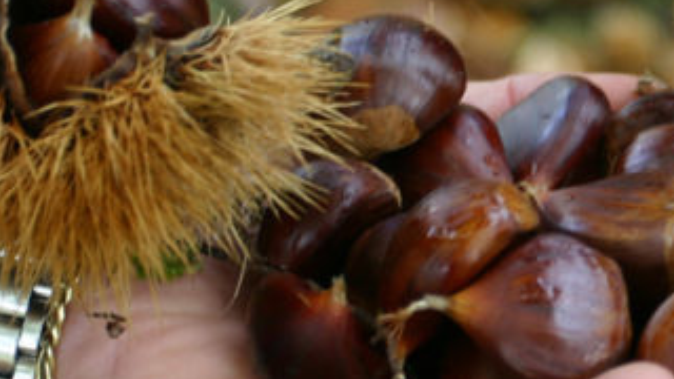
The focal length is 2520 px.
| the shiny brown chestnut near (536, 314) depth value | 0.450 metres |
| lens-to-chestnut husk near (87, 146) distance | 0.447 metres |
